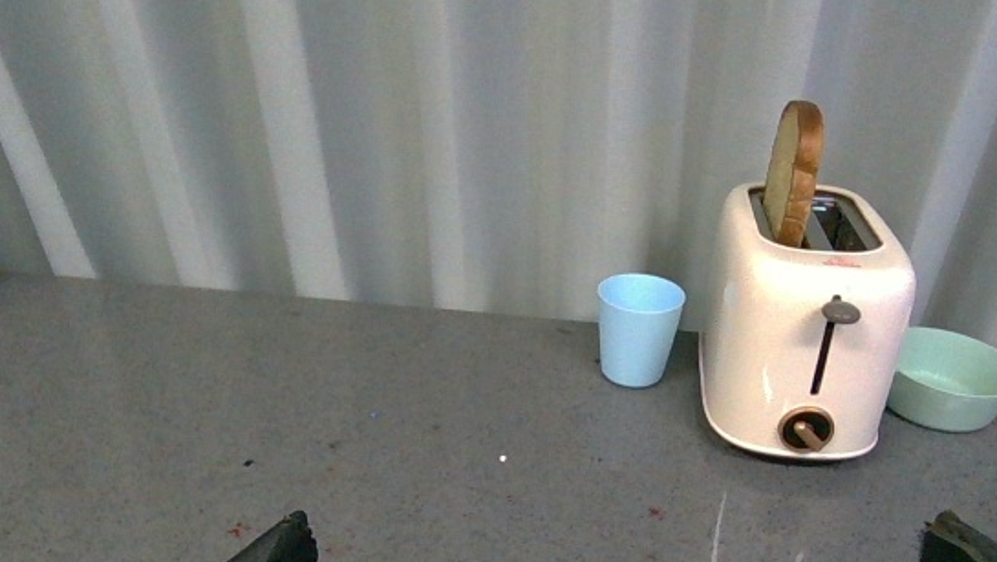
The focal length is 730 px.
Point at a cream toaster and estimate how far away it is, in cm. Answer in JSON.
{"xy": [809, 330], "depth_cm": 49.7}
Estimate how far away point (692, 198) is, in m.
0.708
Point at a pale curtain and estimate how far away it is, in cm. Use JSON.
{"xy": [421, 101], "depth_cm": 66.6}
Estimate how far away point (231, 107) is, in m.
0.716
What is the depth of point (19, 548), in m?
0.464
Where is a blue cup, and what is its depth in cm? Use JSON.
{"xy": [639, 328], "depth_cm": 61.8}
